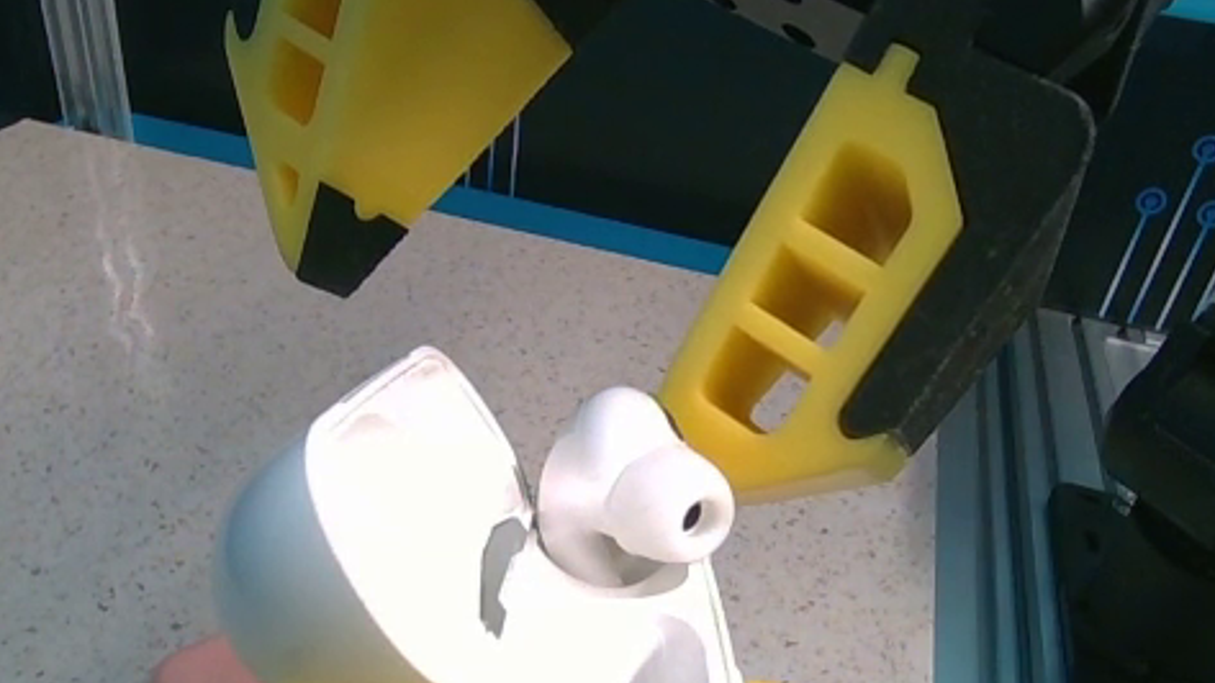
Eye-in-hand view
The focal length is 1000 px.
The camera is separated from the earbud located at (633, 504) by 7.8 cm.
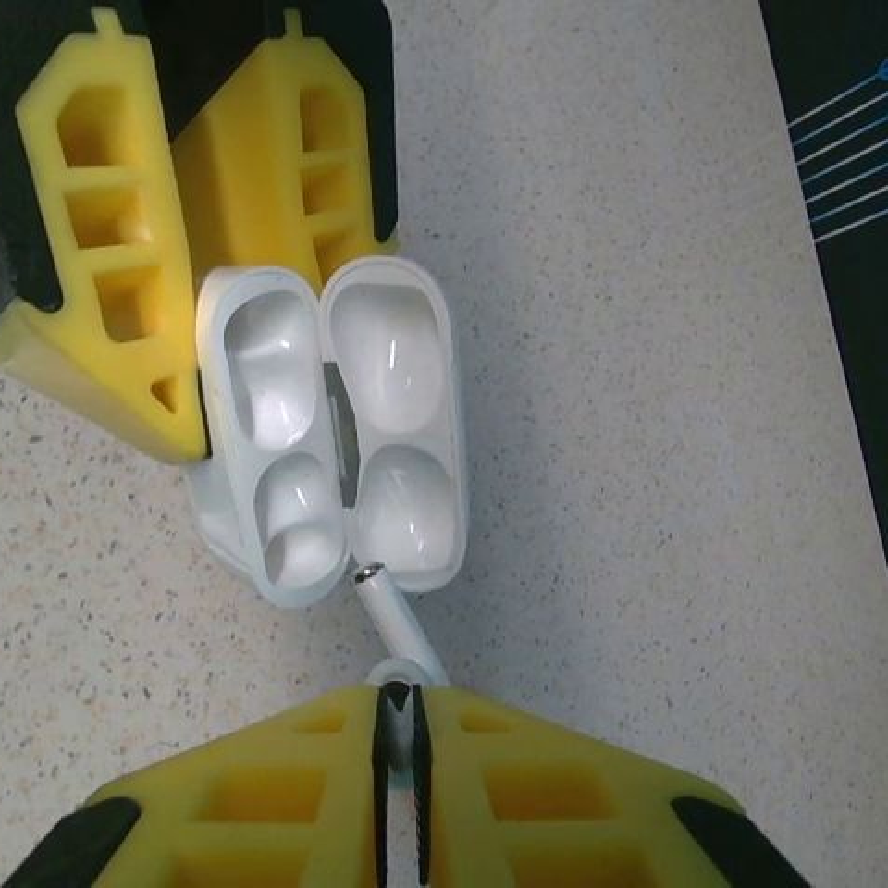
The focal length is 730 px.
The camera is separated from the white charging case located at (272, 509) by 12.4 cm.
